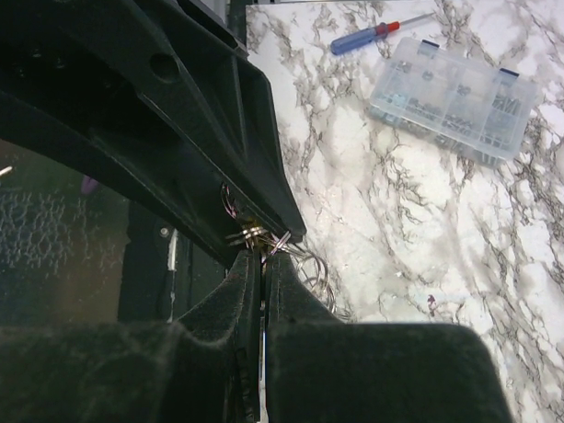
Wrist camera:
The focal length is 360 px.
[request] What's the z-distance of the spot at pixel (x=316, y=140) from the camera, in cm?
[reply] 51
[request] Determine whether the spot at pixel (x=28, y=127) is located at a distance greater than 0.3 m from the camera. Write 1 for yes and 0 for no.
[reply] 0
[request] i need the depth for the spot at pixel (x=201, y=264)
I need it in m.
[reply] 0.44
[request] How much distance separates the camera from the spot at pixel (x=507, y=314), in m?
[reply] 0.41
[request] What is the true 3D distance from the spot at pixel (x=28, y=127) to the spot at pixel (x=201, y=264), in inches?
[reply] 13
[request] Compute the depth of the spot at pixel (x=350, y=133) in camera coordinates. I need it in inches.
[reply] 20
